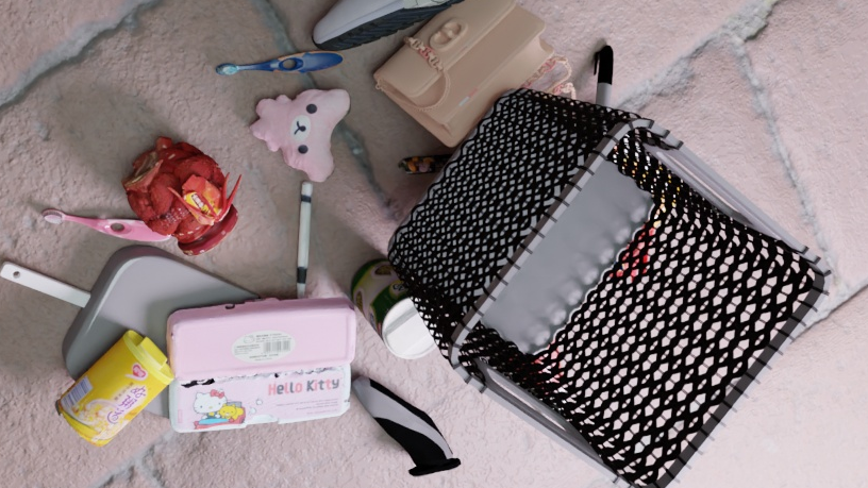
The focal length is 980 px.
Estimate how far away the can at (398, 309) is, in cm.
103.0
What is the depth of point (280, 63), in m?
0.992
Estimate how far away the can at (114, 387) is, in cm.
97.6
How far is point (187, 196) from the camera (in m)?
0.915
